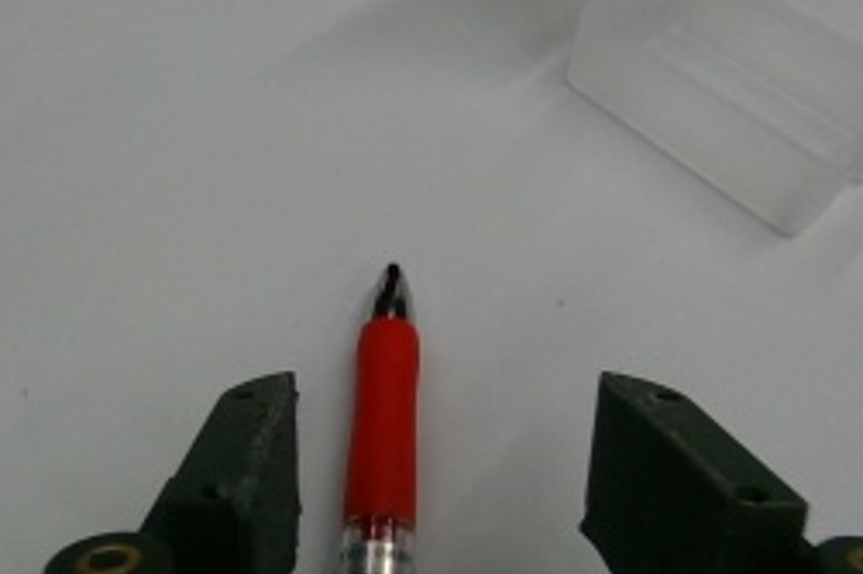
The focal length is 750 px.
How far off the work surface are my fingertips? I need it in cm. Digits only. 2.4
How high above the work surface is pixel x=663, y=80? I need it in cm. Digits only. 1.6
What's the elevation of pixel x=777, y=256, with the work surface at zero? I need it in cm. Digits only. 0.0
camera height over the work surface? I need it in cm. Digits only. 12.4
